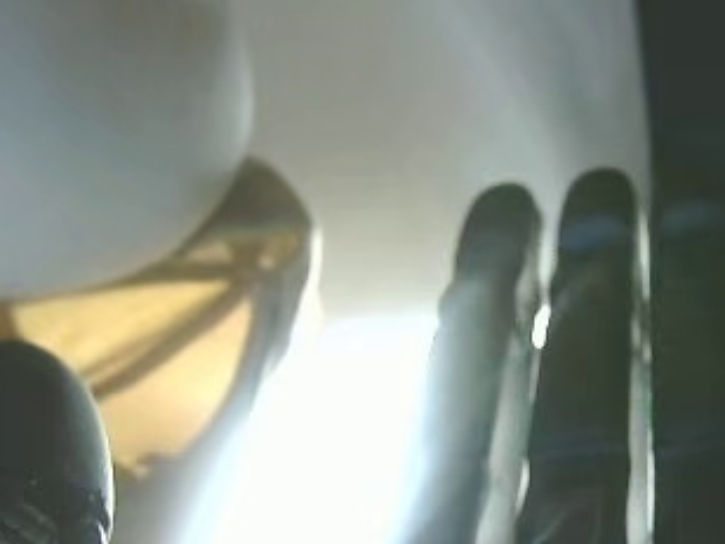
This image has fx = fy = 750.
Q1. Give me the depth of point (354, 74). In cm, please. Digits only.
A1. 46.1

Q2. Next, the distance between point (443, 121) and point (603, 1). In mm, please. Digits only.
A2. 114

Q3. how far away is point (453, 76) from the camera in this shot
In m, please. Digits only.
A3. 0.450

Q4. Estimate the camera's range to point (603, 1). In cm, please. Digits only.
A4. 41.7

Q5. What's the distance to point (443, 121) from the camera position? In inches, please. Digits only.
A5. 18.2

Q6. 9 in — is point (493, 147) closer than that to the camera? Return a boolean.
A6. false

